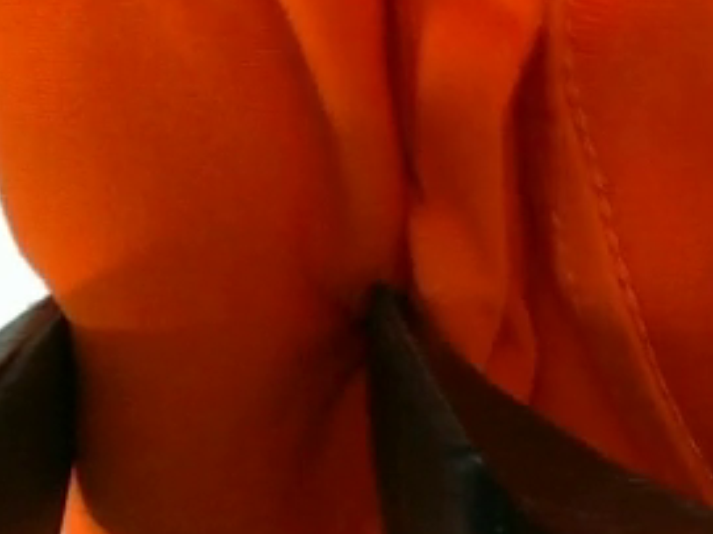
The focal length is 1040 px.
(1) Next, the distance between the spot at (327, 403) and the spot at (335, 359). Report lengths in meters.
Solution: 0.006
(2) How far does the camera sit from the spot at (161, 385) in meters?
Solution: 0.128
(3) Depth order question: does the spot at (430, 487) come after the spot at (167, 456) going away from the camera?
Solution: no
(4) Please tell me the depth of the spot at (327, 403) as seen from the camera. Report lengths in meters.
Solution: 0.137
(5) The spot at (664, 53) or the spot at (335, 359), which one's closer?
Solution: spot at (664, 53)
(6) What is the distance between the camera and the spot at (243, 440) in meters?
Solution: 0.132
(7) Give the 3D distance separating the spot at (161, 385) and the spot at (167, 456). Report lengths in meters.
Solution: 0.010
